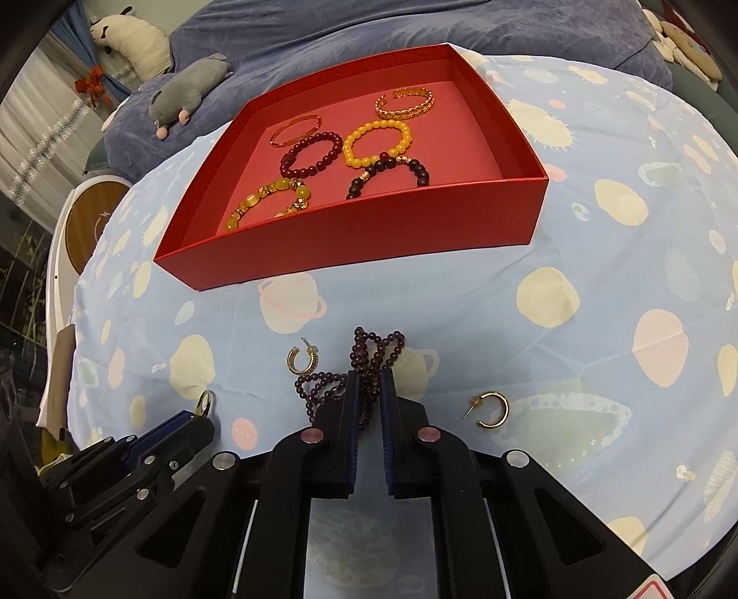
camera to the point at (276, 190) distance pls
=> 21.9 cm
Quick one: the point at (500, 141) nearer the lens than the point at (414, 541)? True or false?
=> false
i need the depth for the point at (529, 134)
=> 16.0 cm
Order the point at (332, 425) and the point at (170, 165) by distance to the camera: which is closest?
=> the point at (332, 425)
